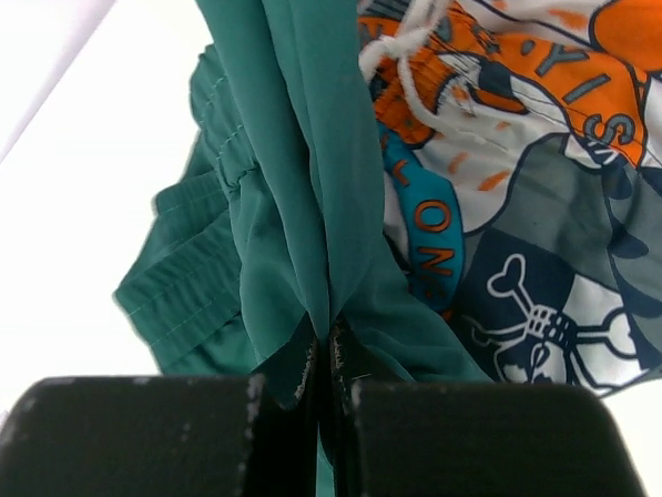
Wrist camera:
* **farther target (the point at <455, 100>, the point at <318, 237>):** point at <455, 100>
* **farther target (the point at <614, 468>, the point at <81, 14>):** point at <81, 14>
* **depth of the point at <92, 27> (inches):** 17
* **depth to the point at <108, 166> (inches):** 18
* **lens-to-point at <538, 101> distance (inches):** 9
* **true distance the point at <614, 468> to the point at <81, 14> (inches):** 21
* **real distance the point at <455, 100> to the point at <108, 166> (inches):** 15
